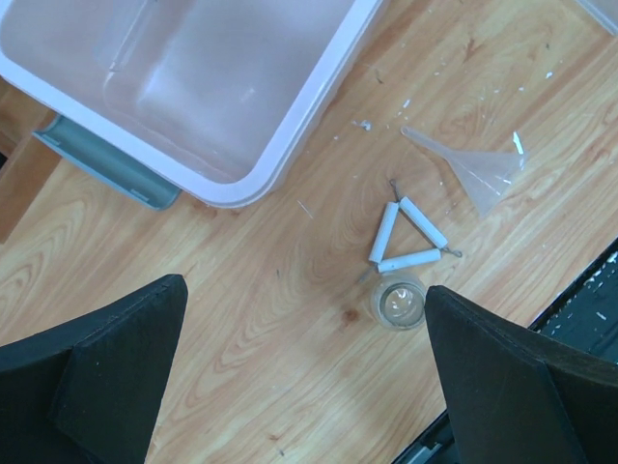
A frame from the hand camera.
Report the depth difference of the spot at <420, 46> with respect to the spot at <156, 144>. (in millimeters) A rough figure will do.
101
The spot at <608, 81> farther than the spot at <54, 341> by? (in millimeters) A rough figure will do.
277
is the spot at <1, 88> behind the spot at <391, 304> depth-wise
yes
Where along the depth axis is the spot at <265, 163>, counting from the camera? (in millimeters) A rough figure will do.
239
